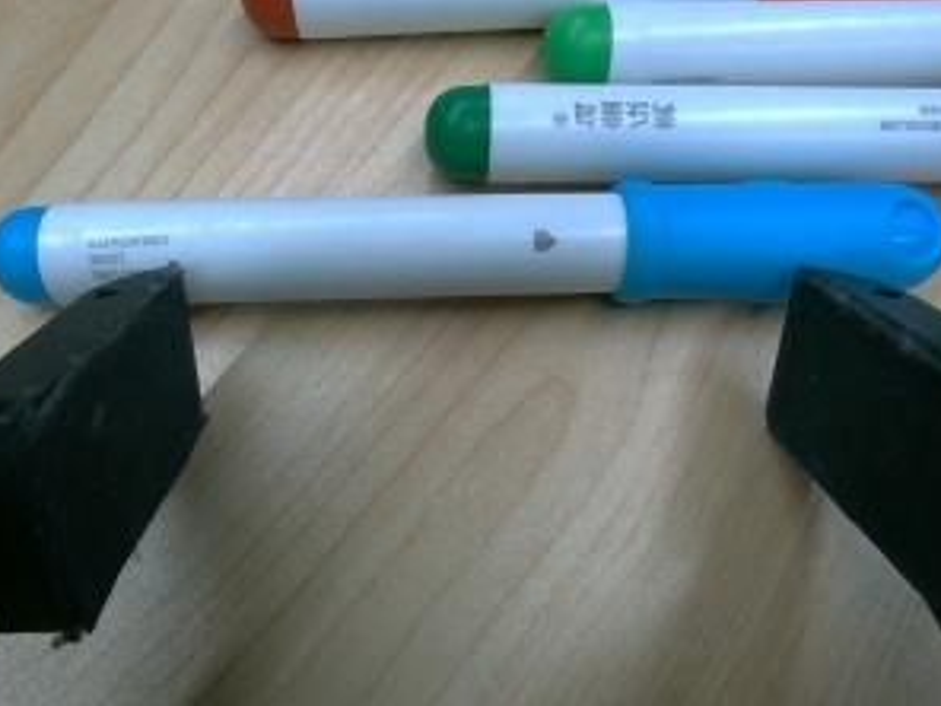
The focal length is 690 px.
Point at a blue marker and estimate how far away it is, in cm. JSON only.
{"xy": [643, 243], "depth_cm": 9.3}
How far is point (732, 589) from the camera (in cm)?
9.0
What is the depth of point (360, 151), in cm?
11.8
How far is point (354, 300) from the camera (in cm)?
10.6
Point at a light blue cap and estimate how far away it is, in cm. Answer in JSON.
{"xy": [723, 236], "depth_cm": 9.4}
